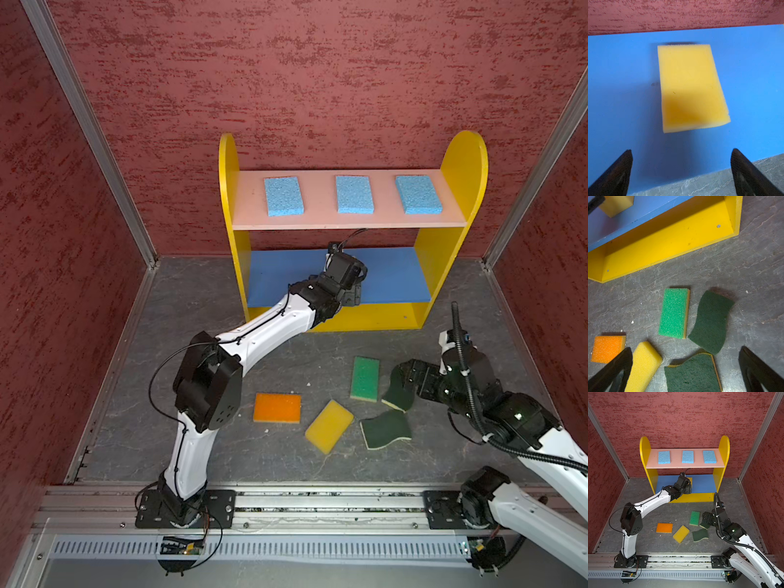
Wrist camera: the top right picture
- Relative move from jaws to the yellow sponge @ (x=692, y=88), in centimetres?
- Right 1.4 cm / up 2.3 cm / forward 6.4 cm
